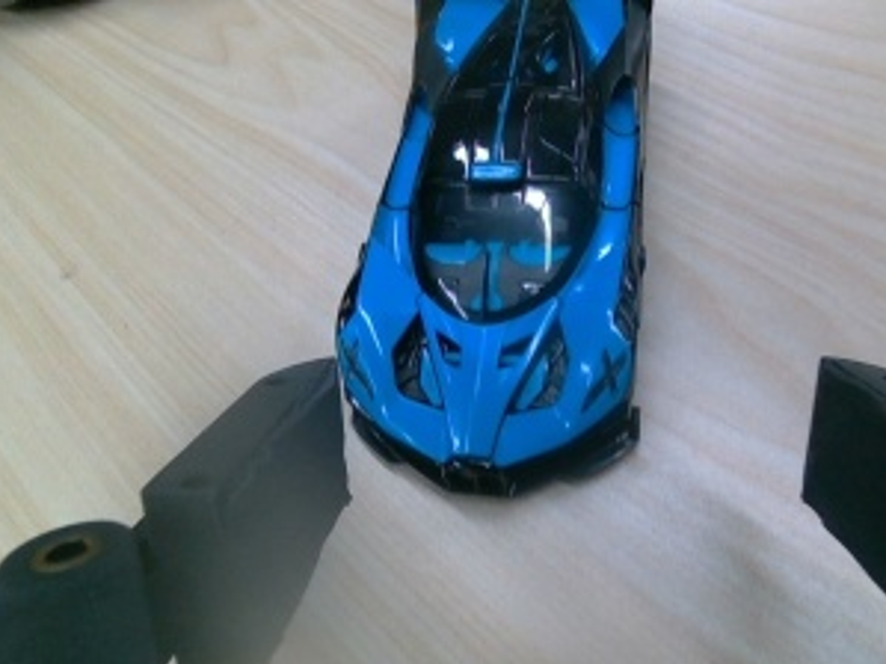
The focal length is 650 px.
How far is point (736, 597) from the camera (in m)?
0.129
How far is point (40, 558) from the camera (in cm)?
6.1
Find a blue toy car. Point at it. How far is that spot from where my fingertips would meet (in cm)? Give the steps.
Where the fingertips would meet: pixel (571, 392), depth ≈ 11.2 cm
Blue toy car: pixel (487, 312), depth ≈ 14.1 cm
Forward = object depth - fingertip depth = 14.1 - 11.2 = 2.9 cm
Right of the fingertips ≈ -1.6 cm
Down from the fingertips ≈ -1.6 cm
Straight-line distance = √(forward² + right² + down²) = √(2.9² + (-1.6)² + (-1.6)²) = 3.7 cm
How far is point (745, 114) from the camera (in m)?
0.188
